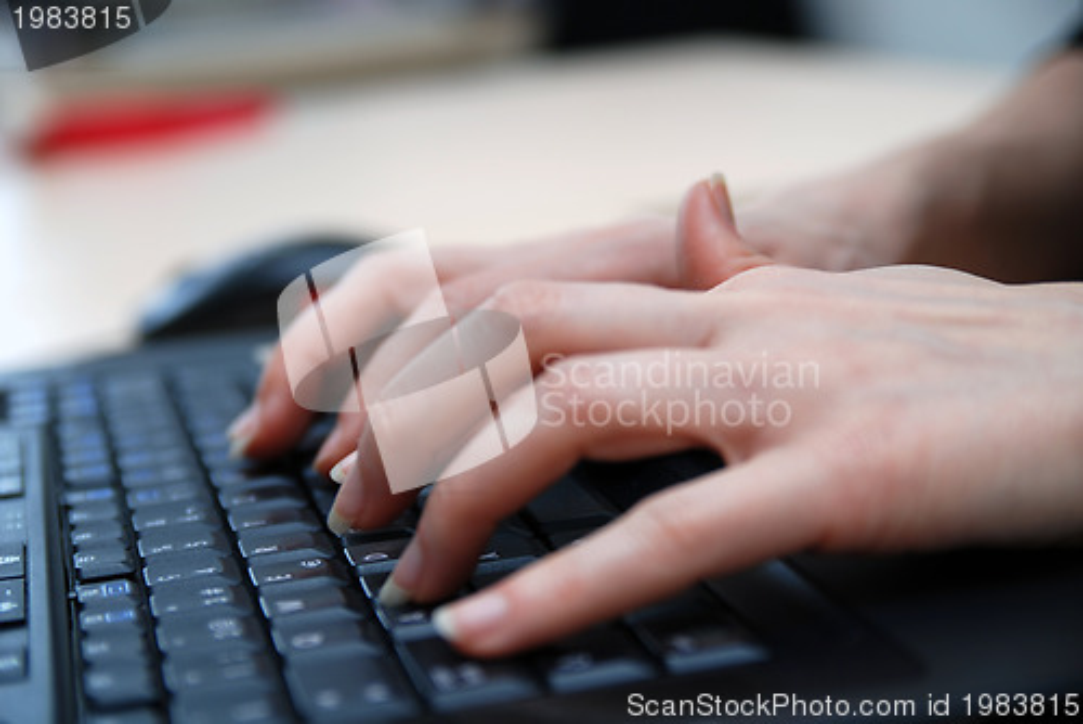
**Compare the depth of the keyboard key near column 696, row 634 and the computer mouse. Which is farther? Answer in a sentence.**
My answer is the computer mouse.

